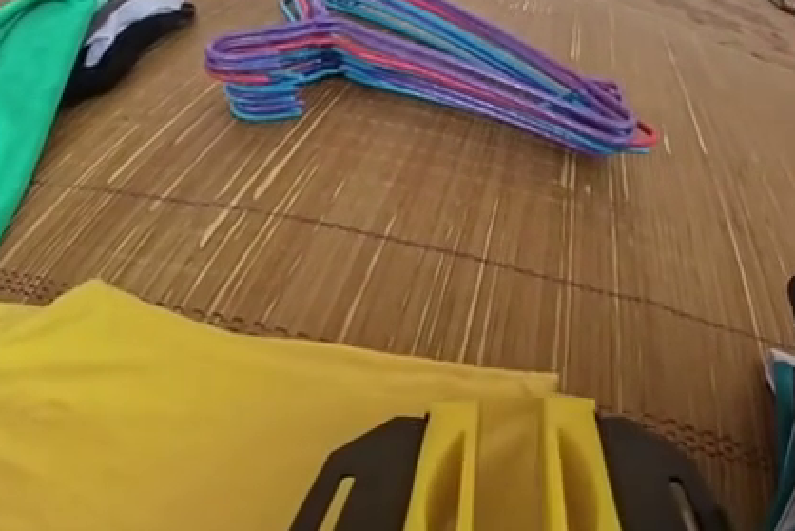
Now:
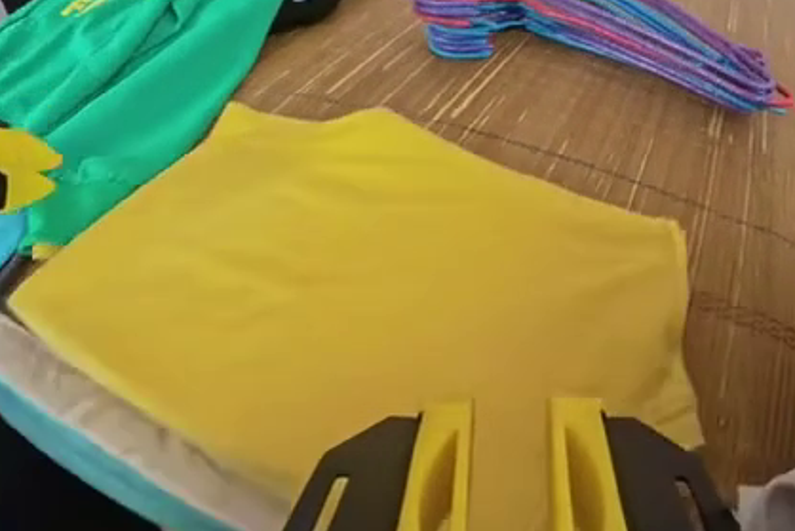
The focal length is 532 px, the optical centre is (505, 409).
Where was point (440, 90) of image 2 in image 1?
[241, 163]
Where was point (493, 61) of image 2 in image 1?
[304, 121]
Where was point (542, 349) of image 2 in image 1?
hidden
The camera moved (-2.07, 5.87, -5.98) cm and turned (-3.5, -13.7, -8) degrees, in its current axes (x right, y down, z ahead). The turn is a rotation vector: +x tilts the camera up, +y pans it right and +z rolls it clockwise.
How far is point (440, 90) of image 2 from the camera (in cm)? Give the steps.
Same point in image 1: (241, 163)
Lens distortion: too large to triangulate
Depth ≈ 38.9 cm
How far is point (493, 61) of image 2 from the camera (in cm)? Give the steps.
Same point in image 1: (304, 121)
Lens distortion: too large to triangulate
Depth ≈ 41.7 cm
